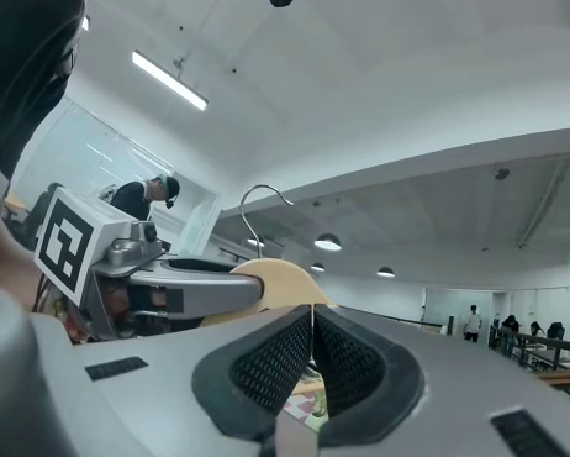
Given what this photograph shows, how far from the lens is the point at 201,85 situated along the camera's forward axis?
8.698ft

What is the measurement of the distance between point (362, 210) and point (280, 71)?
3.412m

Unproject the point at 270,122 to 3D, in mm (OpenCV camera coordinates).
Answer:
(-293, -1904, 3098)

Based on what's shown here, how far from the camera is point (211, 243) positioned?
646.9cm

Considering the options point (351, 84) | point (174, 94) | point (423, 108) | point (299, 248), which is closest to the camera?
point (423, 108)

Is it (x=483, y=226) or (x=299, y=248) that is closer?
(x=483, y=226)

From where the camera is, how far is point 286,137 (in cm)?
274.2

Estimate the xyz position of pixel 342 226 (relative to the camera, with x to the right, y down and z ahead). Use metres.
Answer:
(1.686, -0.043, 5.326)

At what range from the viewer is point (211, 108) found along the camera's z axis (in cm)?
303.4

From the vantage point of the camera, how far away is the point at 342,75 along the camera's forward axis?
6.378ft

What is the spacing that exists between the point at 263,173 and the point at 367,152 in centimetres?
181.6

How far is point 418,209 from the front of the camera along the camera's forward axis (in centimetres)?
349.5

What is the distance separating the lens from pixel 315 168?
1823mm

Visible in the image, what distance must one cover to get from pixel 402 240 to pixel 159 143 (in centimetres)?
645.5

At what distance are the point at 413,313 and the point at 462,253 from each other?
89.51 inches

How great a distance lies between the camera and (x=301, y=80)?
2221 millimetres

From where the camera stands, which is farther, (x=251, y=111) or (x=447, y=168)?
(x=251, y=111)

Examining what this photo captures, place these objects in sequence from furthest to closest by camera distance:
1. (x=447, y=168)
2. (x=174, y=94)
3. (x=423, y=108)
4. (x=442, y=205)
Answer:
(x=442, y=205) → (x=174, y=94) → (x=423, y=108) → (x=447, y=168)

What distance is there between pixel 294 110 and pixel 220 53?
1472mm

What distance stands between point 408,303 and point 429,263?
4.521 feet

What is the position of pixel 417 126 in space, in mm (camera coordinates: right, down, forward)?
(974, -755, 1061)

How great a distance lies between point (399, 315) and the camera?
4.885 metres

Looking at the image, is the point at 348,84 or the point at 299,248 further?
the point at 299,248
